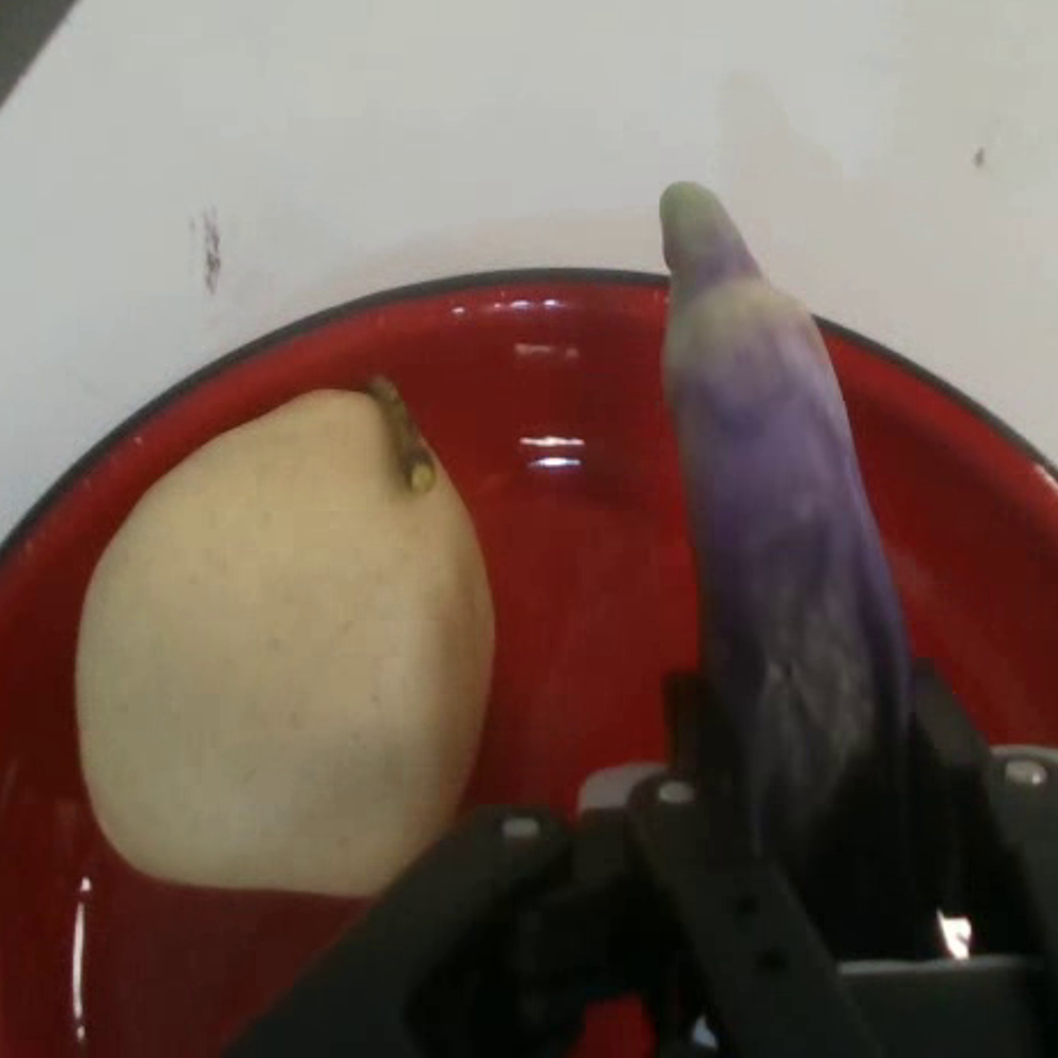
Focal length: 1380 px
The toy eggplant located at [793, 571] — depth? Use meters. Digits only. 0.160
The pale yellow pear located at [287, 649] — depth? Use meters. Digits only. 0.217
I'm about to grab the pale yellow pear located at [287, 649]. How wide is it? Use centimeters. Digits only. 6.8
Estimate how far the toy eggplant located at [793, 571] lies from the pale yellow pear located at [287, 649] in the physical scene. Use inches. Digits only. 3.6
